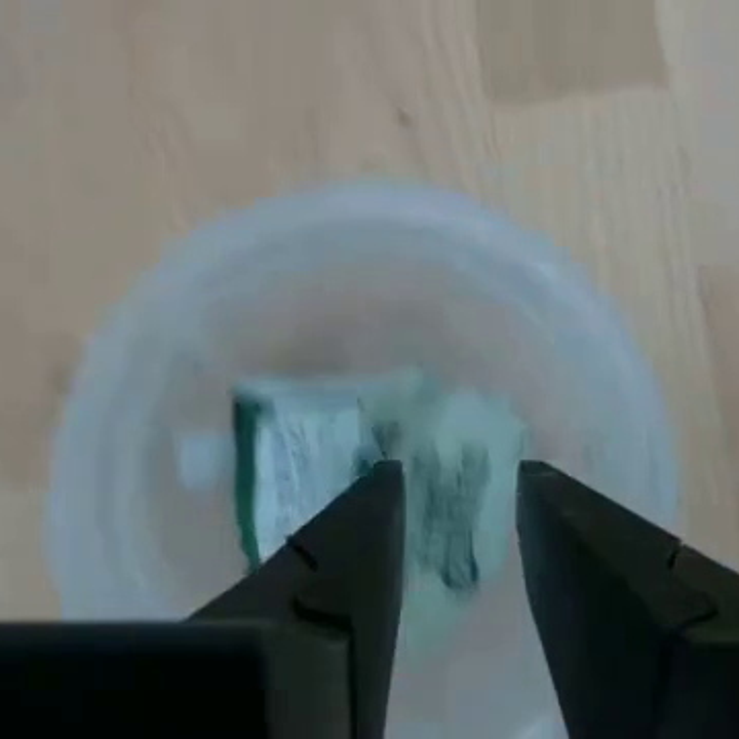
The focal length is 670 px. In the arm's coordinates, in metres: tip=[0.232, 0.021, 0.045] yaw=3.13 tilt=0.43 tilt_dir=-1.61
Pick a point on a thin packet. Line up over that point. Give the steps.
Thin packet: at (442, 514)
Where the gripper would land: (439, 466)
Offset right in the image ~ 0.000 m
Offset up in the image ~ -0.011 m
Image right, in the arm's axes = (cos(yaw), sin(yaw)) = (cos(3.13), sin(3.13)) = (-1.000, 0.012)
Image up, in the arm's axes = (-sin(yaw), cos(yaw)) = (-0.012, -1.000)
Move = offset right * image right + offset up * image up = 0.000 * (-1.000, 0.012) + (-0.011) * (-0.012, -1.000) = (0.000, 0.011) m
New position = tip + move = (0.232, 0.021) + (0.000, 0.011) = (0.232, 0.032) m
Length of the move = sqrt(0.000**2 + 0.011**2) = 0.011 m
Already lined up (within 0.02 m)? 0.011 < 0.02, so yes
